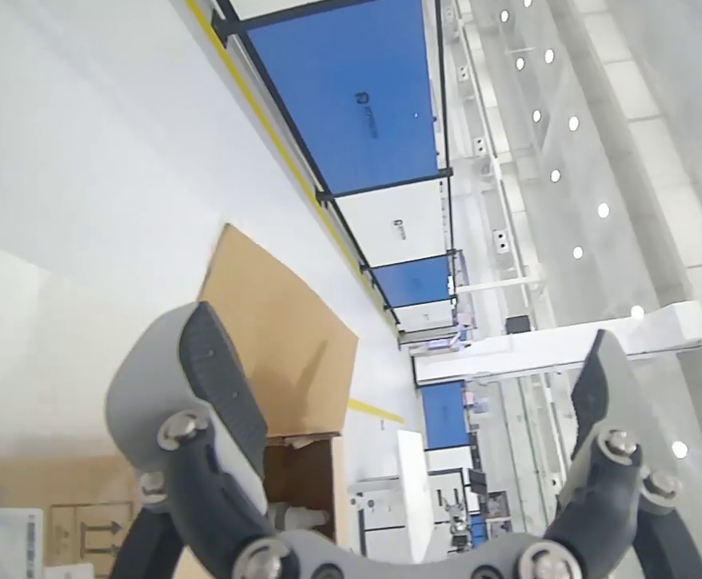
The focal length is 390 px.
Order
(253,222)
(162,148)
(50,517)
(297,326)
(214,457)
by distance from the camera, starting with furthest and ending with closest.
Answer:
(253,222)
(162,148)
(297,326)
(50,517)
(214,457)

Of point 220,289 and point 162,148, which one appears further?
point 162,148

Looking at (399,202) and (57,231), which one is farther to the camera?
(399,202)

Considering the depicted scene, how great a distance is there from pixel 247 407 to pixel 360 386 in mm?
3702

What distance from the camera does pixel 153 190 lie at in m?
1.441

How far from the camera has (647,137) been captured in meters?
4.760

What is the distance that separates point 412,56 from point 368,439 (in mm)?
3179

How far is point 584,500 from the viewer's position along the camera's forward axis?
2.57 inches

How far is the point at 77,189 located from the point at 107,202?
9.8cm

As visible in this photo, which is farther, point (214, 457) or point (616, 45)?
point (616, 45)

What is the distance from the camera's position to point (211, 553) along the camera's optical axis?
0.212 ft

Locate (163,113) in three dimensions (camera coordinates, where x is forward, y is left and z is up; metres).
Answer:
(1.574, 0.711, 0.666)

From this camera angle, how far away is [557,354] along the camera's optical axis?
5753mm

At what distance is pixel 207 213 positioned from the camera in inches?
68.95

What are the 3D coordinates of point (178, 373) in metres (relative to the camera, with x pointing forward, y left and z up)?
(0.087, 0.037, -0.018)

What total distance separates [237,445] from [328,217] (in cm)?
349.4

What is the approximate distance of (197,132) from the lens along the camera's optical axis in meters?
1.796

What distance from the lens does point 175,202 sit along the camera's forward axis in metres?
1.551

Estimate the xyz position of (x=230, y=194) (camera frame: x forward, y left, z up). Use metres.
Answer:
(1.978, 0.580, 0.460)

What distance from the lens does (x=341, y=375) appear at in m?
0.412

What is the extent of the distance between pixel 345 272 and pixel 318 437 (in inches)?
134.76

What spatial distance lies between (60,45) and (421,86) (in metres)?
1.853

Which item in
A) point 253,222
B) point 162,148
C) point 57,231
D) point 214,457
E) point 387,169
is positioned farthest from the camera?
point 387,169
